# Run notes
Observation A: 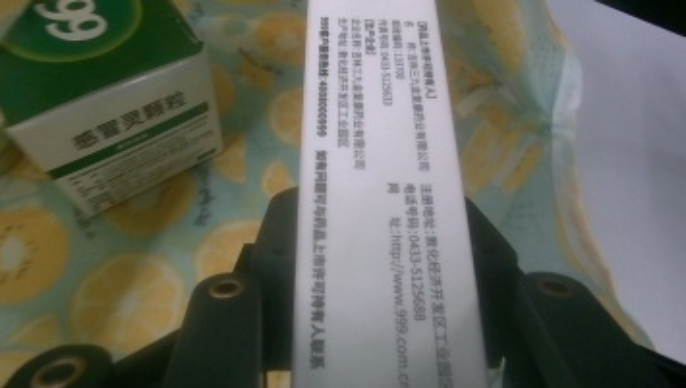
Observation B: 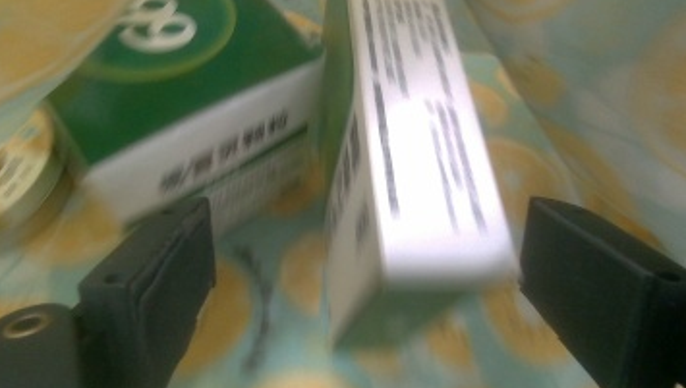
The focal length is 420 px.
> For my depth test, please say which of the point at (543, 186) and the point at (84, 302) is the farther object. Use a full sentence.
Between the point at (543, 186) and the point at (84, 302), the more distant from the lens is the point at (543, 186).
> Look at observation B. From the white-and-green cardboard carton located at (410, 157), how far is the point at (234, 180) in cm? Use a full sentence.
A straight line from the white-and-green cardboard carton located at (410, 157) to the point at (234, 180) would be 7 cm long.
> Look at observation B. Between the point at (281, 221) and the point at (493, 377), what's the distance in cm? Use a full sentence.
The estimated distance from the point at (493, 377) to the point at (281, 221) is 10 cm.
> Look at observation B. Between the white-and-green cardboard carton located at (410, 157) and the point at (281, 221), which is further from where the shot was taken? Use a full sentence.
Of the point at (281, 221) and the white-and-green cardboard carton located at (410, 157), the more distant from the viewpoint is the point at (281, 221).
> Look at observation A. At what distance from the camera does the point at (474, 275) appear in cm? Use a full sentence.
The distance between the lens and the point at (474, 275) is 7 cm.
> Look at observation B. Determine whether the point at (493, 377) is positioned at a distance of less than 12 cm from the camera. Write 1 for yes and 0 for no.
0
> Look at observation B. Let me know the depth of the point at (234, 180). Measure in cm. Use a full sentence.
The estimated depth of the point at (234, 180) from the camera is 15 cm.
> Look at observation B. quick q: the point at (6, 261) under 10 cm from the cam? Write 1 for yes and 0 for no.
0
